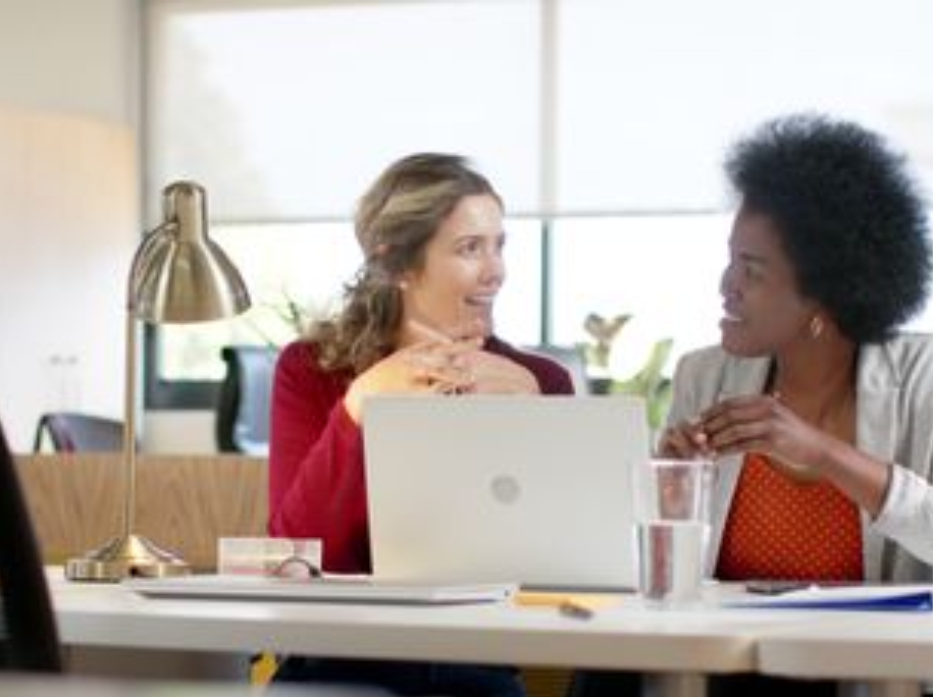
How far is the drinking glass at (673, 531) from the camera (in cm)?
252.5
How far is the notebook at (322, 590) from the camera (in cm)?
268.1
